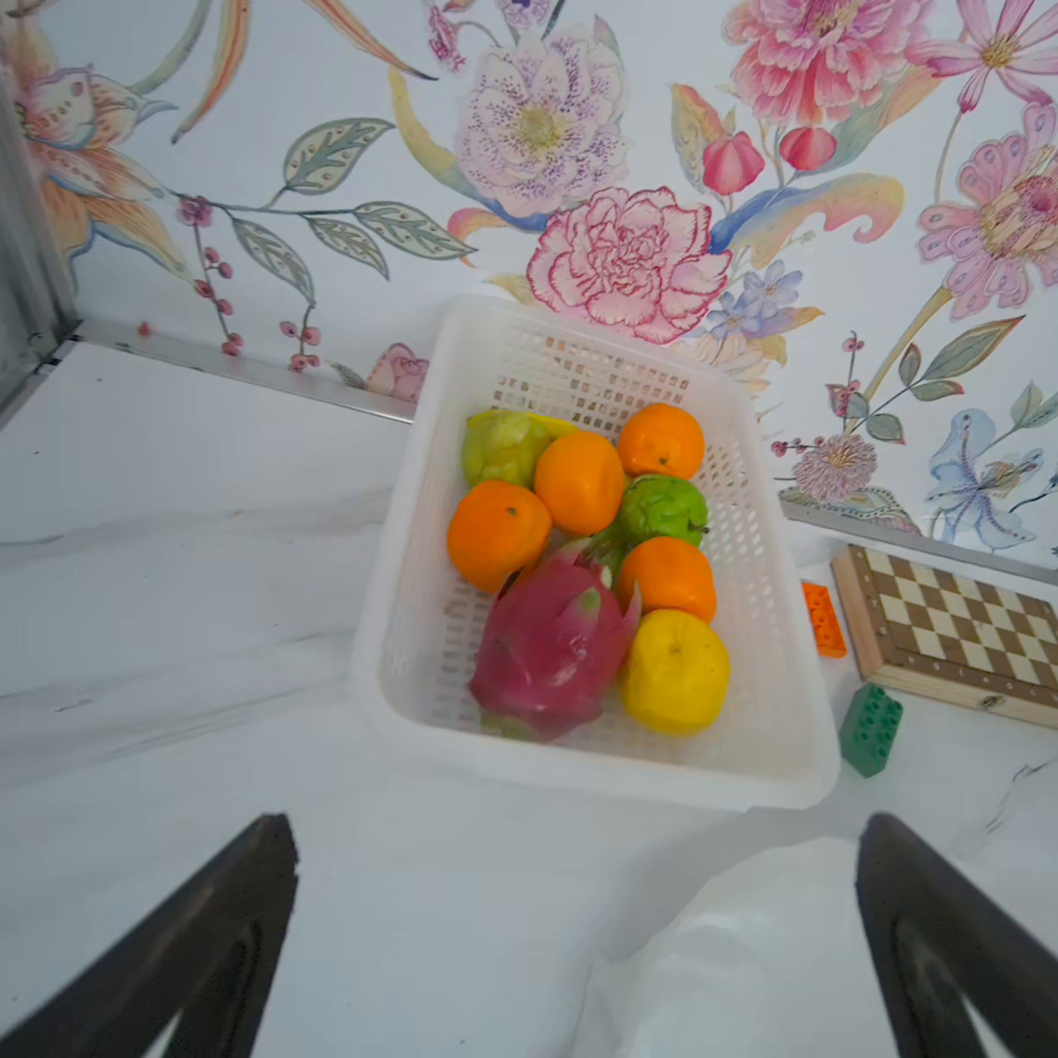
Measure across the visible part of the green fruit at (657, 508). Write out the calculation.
Real size: about 6.8 cm
Edges: (620, 508), (707, 510)
Apparent size = sqrt((707 - 620)^2 + (510 - 508)^2) = 87 px
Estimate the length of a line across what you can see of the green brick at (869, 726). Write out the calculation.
Real size: about 6.5 cm
Edges: (856, 769), (882, 689)
Apparent size = sqrt((882 - 856)^2 + (769 - 689)^2) = 84 px
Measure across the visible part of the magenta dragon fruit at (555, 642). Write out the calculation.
Real size: about 8.2 cm
Edges: (489, 614), (618, 669)
Apparent size = sqrt((618 - 489)^2 + (669 - 614)^2) = 140 px
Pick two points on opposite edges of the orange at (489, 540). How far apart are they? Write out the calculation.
Real size: about 7.4 cm
Edges: (459, 571), (535, 495)
Apparent size = sqrt((535 - 459)^2 + (571 - 495)^2) = 107 px
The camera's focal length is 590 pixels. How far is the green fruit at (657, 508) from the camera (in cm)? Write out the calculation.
Distance from the camera = focal length * real size / apparent size = 590 * 6.8 / 87 = 46.1 cm
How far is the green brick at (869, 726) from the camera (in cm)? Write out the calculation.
Distance from the camera = focal length * real size / apparent size = 590 * 6.5 / 84 = 45.7 cm
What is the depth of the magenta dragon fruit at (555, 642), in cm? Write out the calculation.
Distance from the camera = focal length * real size / apparent size = 590 * 8.2 / 140 = 34.6 cm
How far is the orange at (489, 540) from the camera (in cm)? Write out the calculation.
Distance from the camera = focal length * real size / apparent size = 590 * 7.4 / 107 = 40.8 cm
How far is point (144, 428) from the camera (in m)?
0.432
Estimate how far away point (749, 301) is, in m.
0.503
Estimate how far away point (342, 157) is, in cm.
41.7
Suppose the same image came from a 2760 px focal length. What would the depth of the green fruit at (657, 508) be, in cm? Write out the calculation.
Distance from the camera = focal length * real size / apparent size = 2760 * 6.8 / 87 = 215.7 cm
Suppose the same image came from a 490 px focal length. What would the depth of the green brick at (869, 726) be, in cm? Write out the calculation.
Distance from the camera = focal length * real size / apparent size = 490 * 6.5 / 84 = 37.9 cm
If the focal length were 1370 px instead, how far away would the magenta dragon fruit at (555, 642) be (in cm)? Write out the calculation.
Distance from the camera = focal length * real size / apparent size = 1370 * 8.2 / 140 = 80.2 cm
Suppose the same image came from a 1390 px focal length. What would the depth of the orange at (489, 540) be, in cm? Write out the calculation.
Distance from the camera = focal length * real size / apparent size = 1390 * 7.4 / 107 = 96.1 cm
